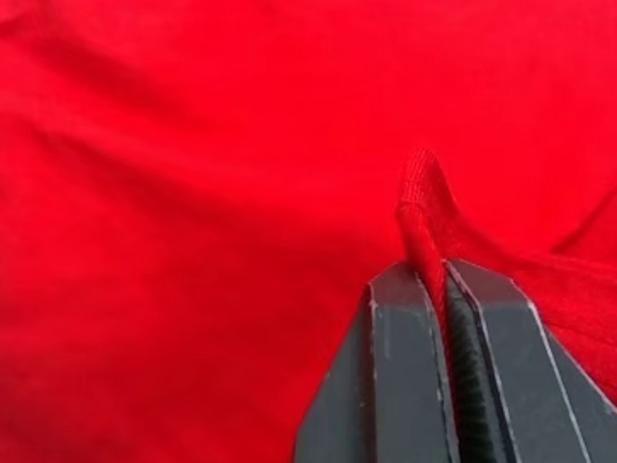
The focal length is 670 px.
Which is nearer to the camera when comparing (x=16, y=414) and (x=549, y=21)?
(x=16, y=414)

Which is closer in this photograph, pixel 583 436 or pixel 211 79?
pixel 583 436

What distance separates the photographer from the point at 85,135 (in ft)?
0.608

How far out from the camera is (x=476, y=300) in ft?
0.243

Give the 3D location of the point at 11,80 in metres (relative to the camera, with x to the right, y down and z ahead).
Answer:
(-0.087, -0.044, 0.202)

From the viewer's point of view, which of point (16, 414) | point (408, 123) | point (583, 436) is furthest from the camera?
point (408, 123)

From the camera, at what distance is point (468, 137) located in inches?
7.53

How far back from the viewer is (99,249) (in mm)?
164

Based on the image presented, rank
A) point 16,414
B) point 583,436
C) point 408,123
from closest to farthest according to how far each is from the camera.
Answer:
point 583,436
point 16,414
point 408,123

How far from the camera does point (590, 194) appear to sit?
0.533 feet

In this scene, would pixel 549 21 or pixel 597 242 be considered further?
pixel 549 21

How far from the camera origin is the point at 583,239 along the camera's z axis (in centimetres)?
14.7

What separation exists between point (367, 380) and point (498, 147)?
134 millimetres

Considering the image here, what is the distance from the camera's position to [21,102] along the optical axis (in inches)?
7.68

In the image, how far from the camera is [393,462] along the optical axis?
5.7 centimetres

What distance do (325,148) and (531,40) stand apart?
9.0cm

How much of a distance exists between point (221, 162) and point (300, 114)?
31mm

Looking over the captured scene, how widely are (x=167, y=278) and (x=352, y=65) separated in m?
0.098

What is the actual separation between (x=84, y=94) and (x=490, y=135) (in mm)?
121

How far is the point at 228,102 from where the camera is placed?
20.4 cm

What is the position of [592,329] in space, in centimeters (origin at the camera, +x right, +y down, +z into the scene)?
(4.7, 1.6, 10.7)

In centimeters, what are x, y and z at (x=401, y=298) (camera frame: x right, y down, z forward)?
(1.1, 0.8, 7.6)
